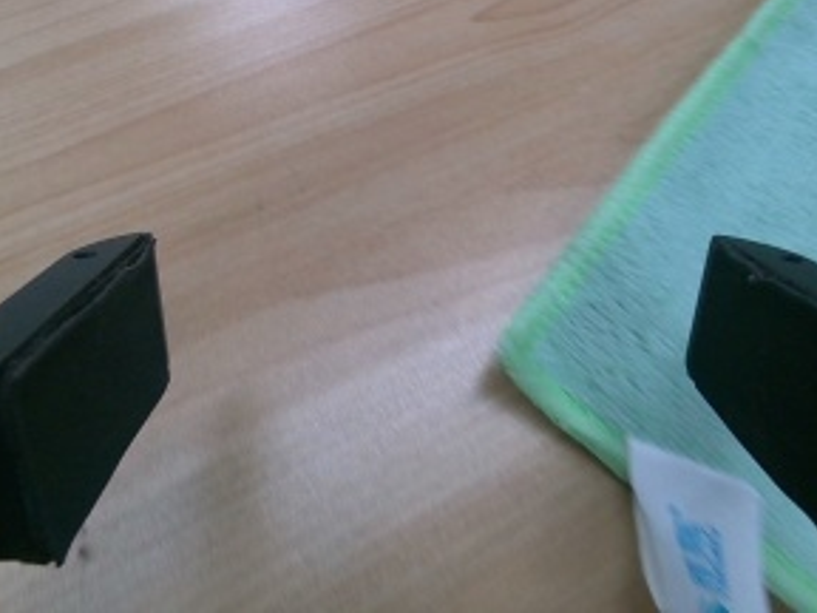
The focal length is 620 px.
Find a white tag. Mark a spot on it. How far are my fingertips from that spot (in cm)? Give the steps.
Where the fingertips would meet: at (441, 313), depth ≈ 11.4 cm
White tag: at (696, 506), depth ≈ 11.3 cm
Ahead = object depth − fingertip depth = 11.3 − 11.4 = -0.1 cm
Right of the fingertips ≈ 4.7 cm
Down from the fingertips ≈ 3.6 cm
Total distance = √(ahead² + right² + down²) = √((-0.1)² + 4.7² + 3.6²) = 5.9 cm
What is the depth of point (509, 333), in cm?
13.4
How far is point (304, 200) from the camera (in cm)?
14.9
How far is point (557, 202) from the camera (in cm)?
14.9
